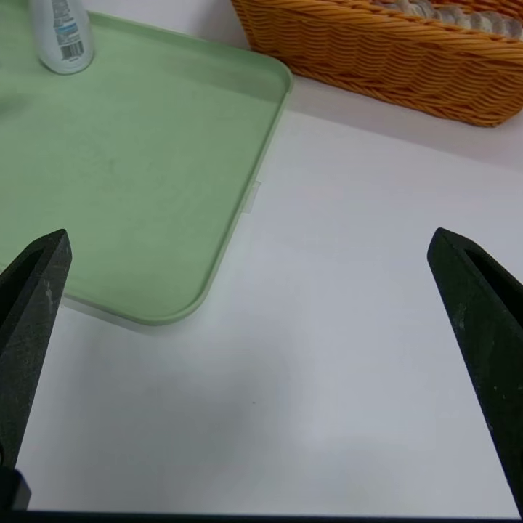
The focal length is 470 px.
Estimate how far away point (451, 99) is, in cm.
36.9
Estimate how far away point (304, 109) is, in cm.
39.2
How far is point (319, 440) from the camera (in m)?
0.259
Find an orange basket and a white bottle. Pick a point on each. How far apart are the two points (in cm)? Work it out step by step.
Orange basket: pixel (460, 73), depth ≈ 34.1 cm
White bottle: pixel (62, 49), depth ≈ 38.3 cm
Difference across the image ≈ 30.4 cm
Depth difference = 38.3 - 34.1 = 4.2 cm
Straight-line distance = √(difference across the image² + depth difference²) = √(30.4² + 4.2²) = 30.7 cm
